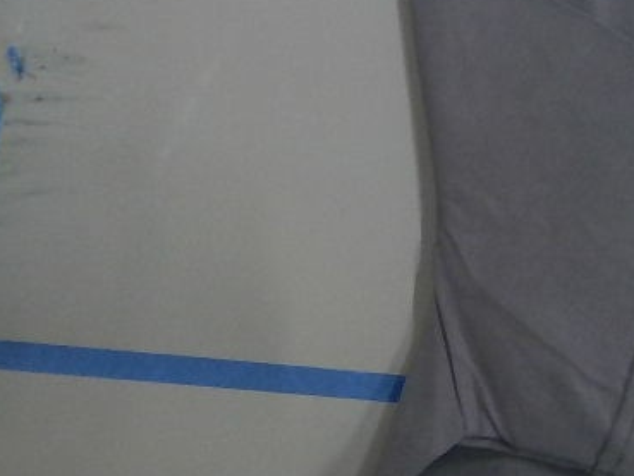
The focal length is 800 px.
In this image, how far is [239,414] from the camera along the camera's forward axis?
0.937 feet

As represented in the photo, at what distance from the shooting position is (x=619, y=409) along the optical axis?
29.4 cm

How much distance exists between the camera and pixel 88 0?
32.7 centimetres

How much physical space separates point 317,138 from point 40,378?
134mm

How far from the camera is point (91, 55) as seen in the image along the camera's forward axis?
320 mm

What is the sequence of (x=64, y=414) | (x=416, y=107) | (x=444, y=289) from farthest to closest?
(x=416, y=107)
(x=444, y=289)
(x=64, y=414)

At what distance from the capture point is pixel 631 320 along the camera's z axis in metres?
0.30

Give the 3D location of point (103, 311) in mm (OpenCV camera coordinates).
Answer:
(-76, 26, 293)

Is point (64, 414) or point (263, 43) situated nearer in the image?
point (64, 414)

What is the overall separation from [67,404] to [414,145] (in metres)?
0.16

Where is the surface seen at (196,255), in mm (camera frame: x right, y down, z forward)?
(-44, 6, 301)

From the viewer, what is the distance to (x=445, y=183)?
1.039 feet

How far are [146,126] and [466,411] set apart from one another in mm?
162

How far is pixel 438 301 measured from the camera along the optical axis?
302 mm

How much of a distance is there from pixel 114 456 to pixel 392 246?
0.12m

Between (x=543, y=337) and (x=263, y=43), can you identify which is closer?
(x=543, y=337)

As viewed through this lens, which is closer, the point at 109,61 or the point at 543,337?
the point at 543,337

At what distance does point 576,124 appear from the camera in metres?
0.33

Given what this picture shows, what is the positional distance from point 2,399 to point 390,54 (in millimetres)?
196

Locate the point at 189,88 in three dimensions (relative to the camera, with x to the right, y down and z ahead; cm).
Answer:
(-5.0, -5.9, 31.9)

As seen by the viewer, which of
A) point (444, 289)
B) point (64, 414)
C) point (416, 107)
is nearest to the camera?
point (64, 414)

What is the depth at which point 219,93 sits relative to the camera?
12.59 inches

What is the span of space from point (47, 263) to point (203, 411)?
0.08 metres
